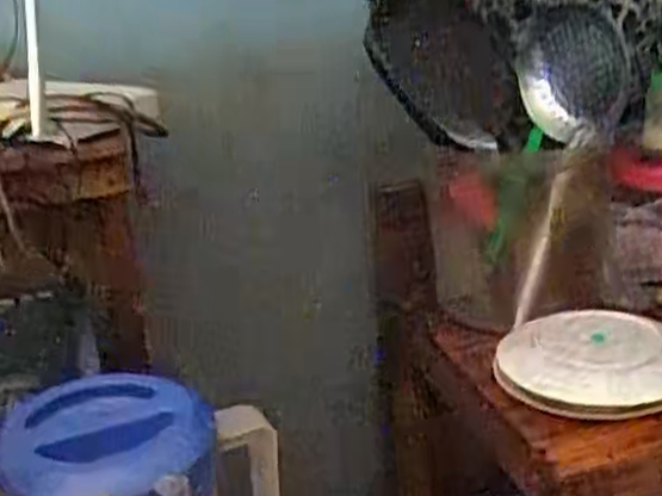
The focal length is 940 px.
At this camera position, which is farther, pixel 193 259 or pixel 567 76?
pixel 567 76

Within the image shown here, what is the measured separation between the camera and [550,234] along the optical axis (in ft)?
3.559

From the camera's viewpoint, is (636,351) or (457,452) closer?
(636,351)

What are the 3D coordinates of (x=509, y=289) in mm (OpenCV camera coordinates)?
(210, 48, 1110)

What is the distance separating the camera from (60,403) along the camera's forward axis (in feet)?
1.849

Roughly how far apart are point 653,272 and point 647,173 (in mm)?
212

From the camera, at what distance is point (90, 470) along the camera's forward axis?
0.533 meters

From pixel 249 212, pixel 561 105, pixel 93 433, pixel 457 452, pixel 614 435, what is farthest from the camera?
pixel 457 452

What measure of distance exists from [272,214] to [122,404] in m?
0.487

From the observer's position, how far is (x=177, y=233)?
3.249 feet

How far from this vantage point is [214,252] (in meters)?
1.048

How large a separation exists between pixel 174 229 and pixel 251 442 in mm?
443

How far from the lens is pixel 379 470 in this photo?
1.308 meters

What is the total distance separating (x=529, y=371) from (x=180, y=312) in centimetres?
40.4

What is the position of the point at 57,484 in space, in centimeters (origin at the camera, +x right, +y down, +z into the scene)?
(-15.0, 13.0, 51.9)

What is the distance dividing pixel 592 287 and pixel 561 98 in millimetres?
240

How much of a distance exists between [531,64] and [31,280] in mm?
629

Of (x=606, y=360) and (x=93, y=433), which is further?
(x=606, y=360)

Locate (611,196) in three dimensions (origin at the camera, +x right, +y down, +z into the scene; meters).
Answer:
(0.342, -0.063, 1.150)

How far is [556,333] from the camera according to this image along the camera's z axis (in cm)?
95.8

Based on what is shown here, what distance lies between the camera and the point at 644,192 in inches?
46.68

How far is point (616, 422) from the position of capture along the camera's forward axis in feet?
2.912

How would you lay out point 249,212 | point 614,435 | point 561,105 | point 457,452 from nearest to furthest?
point 614,435
point 249,212
point 561,105
point 457,452
